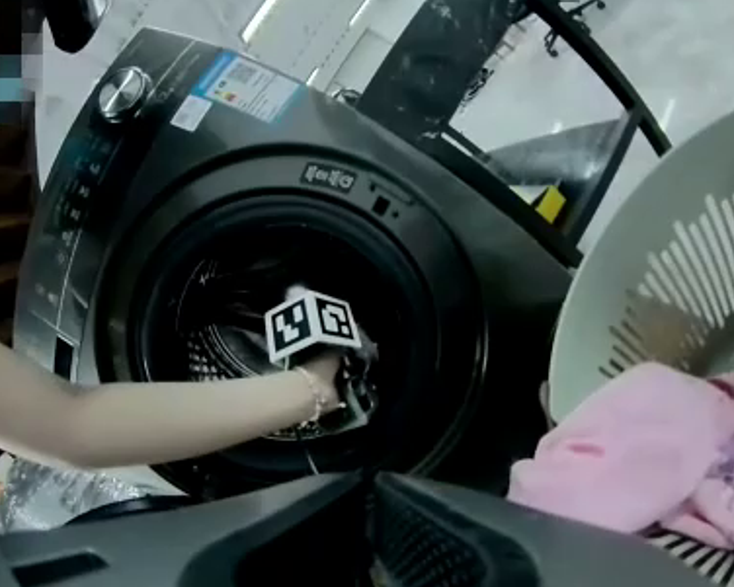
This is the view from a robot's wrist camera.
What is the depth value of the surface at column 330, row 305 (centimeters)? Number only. 32.5
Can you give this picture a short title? Reaching into the washing machine
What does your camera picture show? It shows an arm reaching into a dark front-loading washing machine, with a pale basket and pink fabric off to the right.
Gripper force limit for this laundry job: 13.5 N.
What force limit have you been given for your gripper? 13.5 N
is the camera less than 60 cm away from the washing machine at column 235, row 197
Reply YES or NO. YES
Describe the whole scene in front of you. A person's bare arm, with a bracelet at the wrist, reaches into the open drum of a dark front-loading washing machine. Near the hand is a white cube-like piece with black square marker patterns. To the right is a pale slotted basket with pink fabric beside it, and dark gripper parts fill the bottom edge.
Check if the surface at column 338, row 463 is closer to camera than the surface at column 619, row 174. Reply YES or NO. YES
